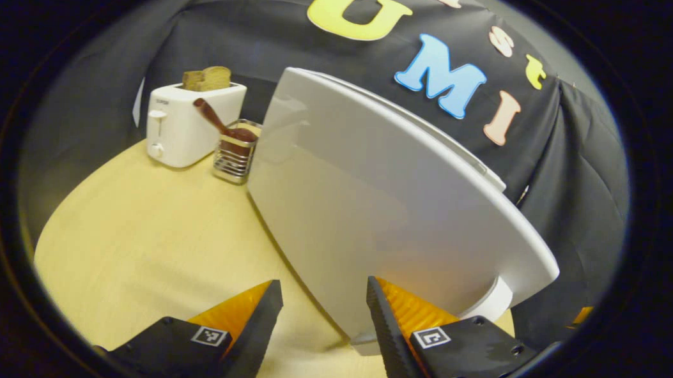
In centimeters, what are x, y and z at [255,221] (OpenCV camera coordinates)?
(-13.4, 6.2, 31.5)

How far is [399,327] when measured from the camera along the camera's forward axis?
75 mm

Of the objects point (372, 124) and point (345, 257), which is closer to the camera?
point (372, 124)

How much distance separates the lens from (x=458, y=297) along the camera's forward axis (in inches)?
4.02

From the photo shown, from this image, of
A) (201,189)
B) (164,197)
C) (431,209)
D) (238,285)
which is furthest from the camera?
(201,189)

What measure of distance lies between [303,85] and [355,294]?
0.874ft

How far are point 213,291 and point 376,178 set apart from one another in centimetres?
24.3

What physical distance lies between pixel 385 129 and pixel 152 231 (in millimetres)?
329

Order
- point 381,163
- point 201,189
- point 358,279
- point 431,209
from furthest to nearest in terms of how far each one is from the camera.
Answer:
point 201,189 > point 358,279 > point 381,163 > point 431,209

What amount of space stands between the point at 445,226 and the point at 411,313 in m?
0.064

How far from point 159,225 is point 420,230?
332 mm

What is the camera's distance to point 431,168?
0.395 feet

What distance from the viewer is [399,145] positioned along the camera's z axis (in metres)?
0.135

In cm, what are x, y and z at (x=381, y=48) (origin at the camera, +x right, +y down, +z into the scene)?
(17.2, -57.3, 55.3)

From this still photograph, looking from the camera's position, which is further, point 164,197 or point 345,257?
point 164,197

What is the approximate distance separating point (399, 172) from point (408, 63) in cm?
73.8

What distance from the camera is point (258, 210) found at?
1.109 ft

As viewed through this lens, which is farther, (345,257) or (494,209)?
(345,257)

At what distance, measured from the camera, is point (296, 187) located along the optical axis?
0.764 ft

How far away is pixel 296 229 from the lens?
242 millimetres

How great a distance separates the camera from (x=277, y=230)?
0.280 metres

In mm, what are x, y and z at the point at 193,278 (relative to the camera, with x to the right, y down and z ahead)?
(-182, 128, 189)

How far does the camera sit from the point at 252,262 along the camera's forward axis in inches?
10.01
